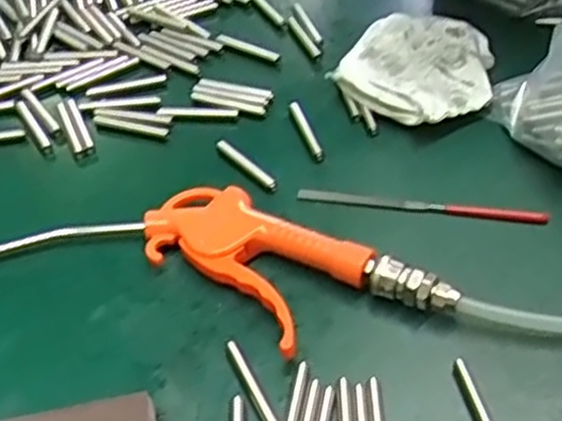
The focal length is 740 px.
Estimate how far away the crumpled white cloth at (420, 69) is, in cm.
54.7
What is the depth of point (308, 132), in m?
0.517
